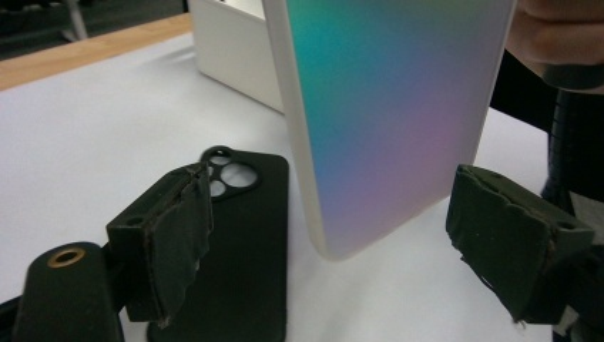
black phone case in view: Yes
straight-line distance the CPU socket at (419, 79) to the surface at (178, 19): No CPU socket in this image
